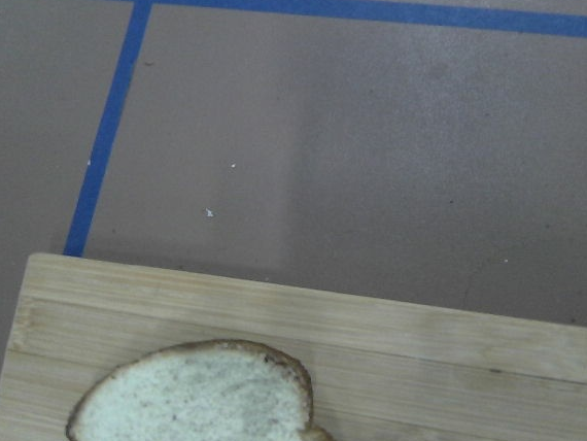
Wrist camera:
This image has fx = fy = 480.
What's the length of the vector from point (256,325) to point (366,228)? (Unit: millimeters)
Close to 61 millimeters.

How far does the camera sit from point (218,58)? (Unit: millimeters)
I'd estimate 231 millimeters.

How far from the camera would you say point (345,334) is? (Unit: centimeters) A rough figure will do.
Estimated at 18 centimeters.

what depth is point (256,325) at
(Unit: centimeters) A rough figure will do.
Close to 19 centimeters.

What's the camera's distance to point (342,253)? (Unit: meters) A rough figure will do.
It's 0.20 meters away.

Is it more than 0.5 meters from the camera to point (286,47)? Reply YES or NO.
NO

